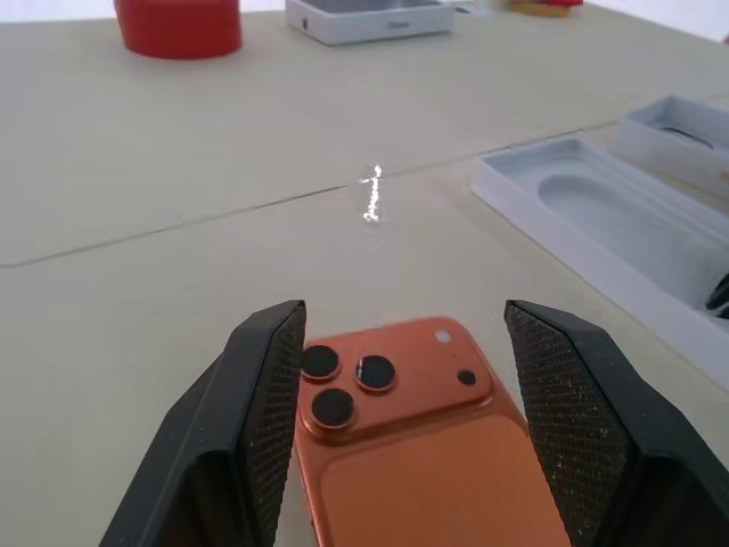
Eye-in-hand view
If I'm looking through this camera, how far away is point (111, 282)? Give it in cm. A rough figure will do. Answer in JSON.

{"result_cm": 20}

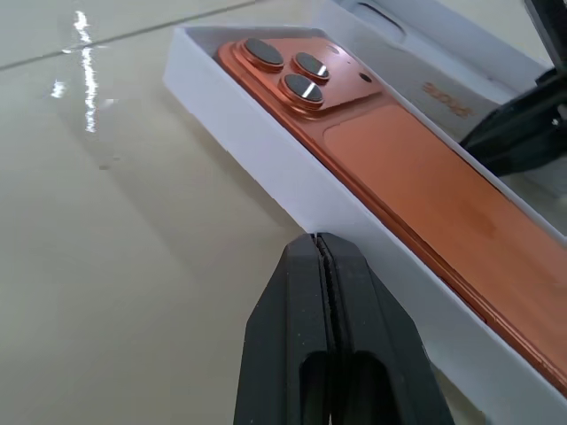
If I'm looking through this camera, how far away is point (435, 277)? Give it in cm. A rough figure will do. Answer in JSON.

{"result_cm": 9}

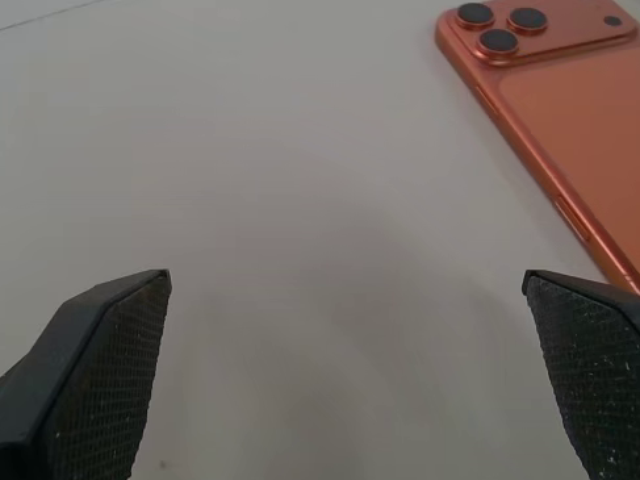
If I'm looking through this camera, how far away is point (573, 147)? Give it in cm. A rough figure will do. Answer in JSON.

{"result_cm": 17}

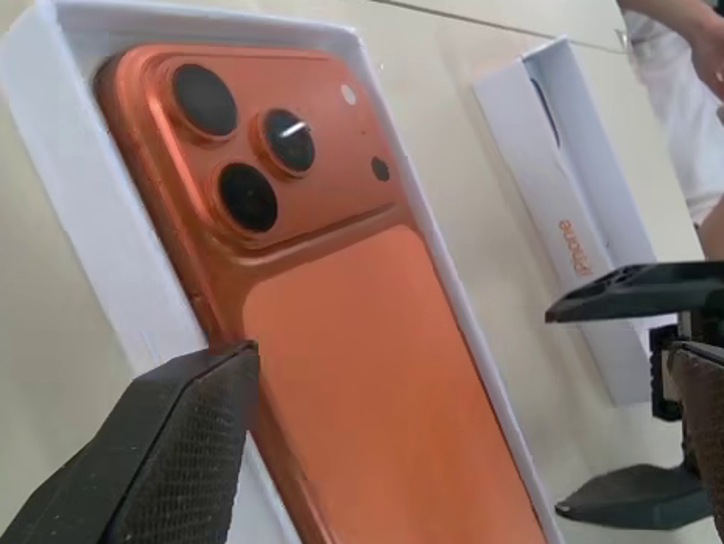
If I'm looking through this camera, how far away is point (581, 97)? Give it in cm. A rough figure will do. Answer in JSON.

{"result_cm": 39}

